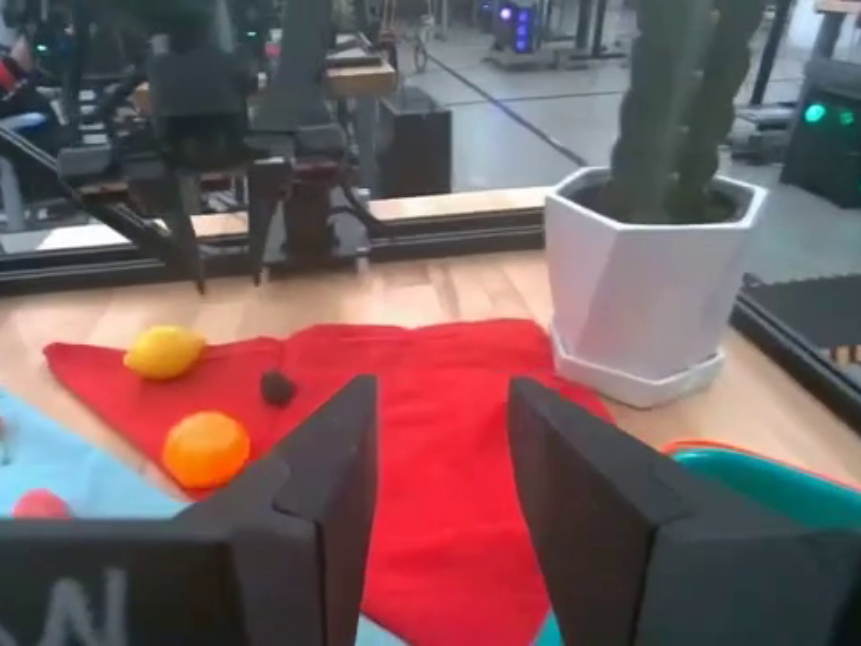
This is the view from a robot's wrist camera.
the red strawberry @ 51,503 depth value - 338 millimeters
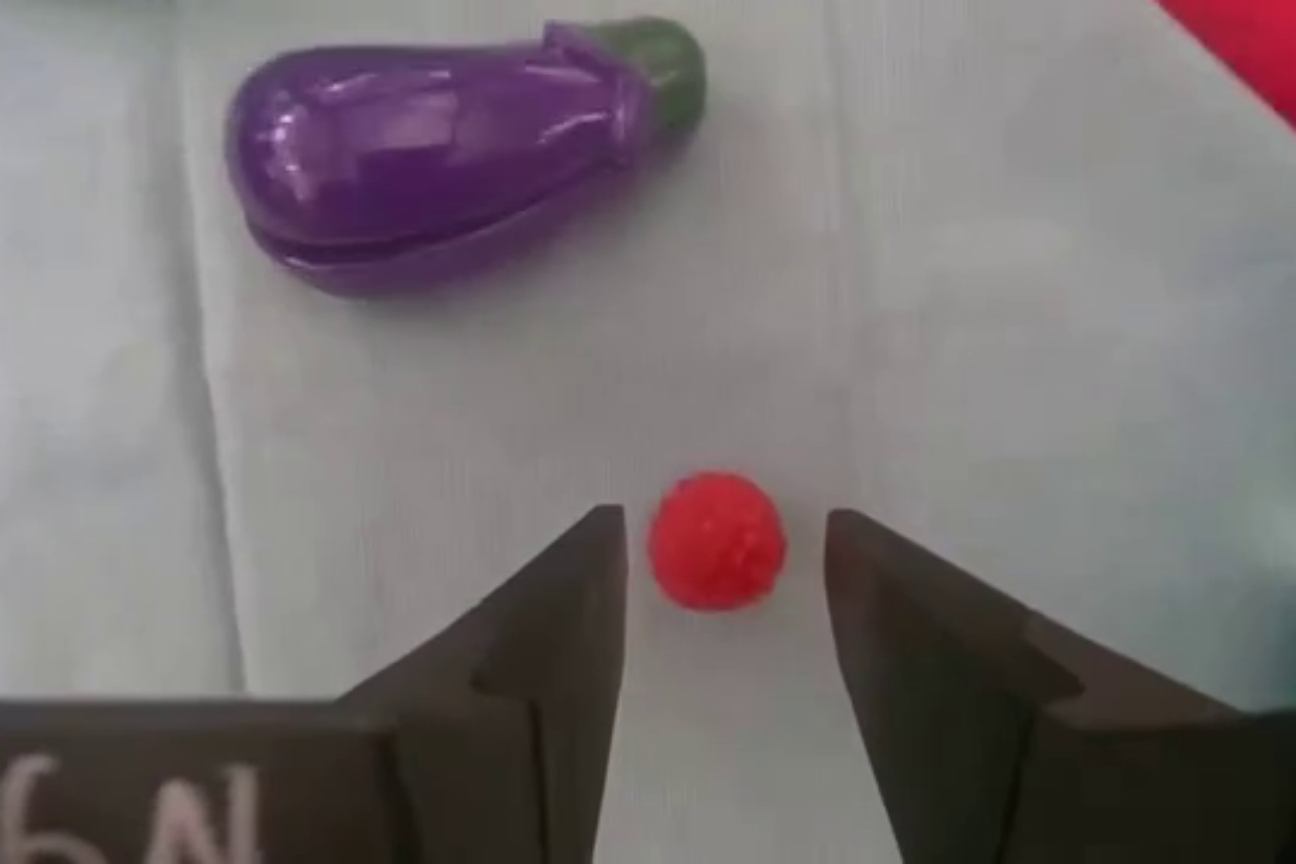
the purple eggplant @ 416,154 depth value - 106 millimeters
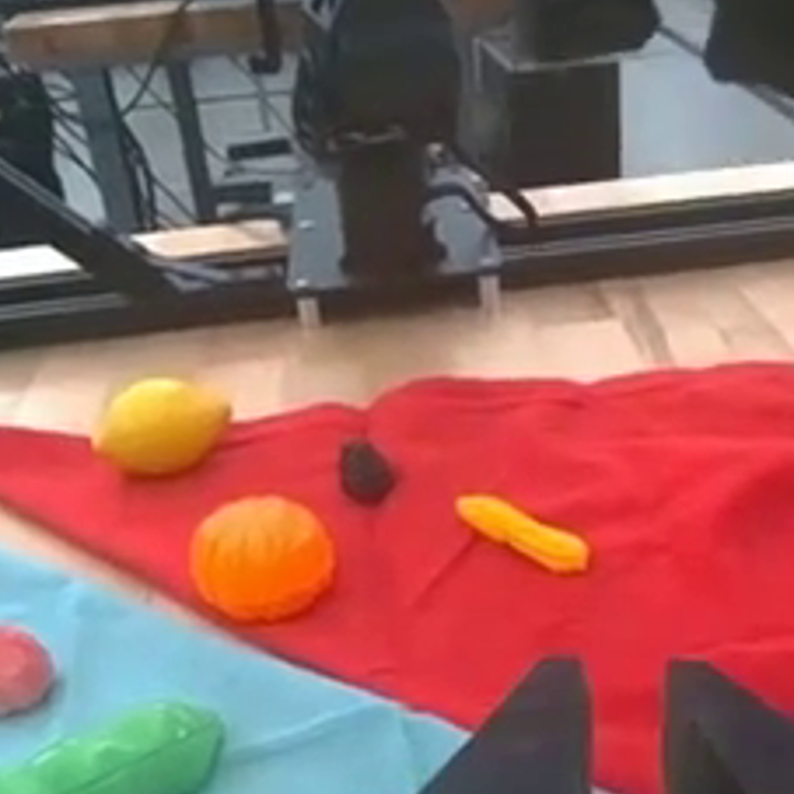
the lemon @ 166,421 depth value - 508 millimeters
